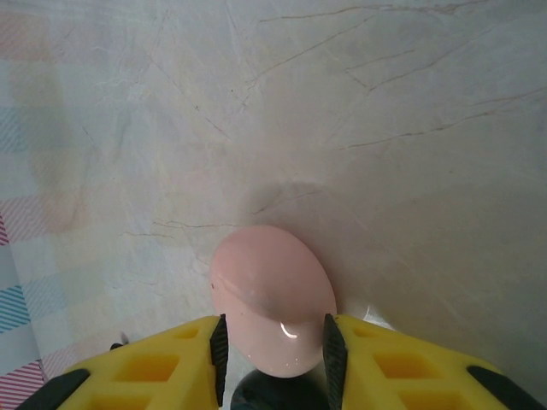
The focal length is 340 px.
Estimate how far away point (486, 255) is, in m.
0.073
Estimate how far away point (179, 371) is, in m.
0.062
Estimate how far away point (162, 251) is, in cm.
18.2
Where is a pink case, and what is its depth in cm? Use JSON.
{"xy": [273, 298], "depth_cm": 9.4}
